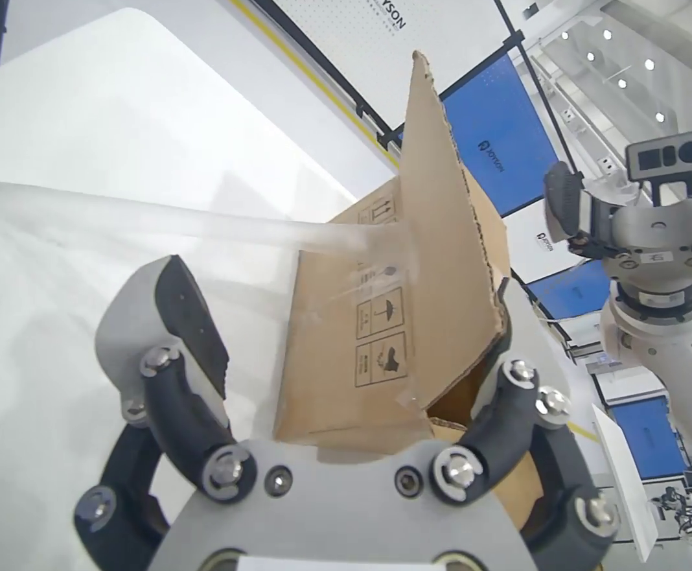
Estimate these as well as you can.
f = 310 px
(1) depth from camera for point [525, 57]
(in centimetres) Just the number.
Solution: 193.1
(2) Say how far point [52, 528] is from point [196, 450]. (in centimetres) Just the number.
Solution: 20.7
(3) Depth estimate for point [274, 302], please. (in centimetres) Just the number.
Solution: 34.8
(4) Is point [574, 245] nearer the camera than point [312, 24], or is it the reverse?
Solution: point [574, 245]
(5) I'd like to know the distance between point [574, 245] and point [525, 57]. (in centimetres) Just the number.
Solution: 250.7
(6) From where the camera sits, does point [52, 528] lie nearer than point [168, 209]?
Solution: yes
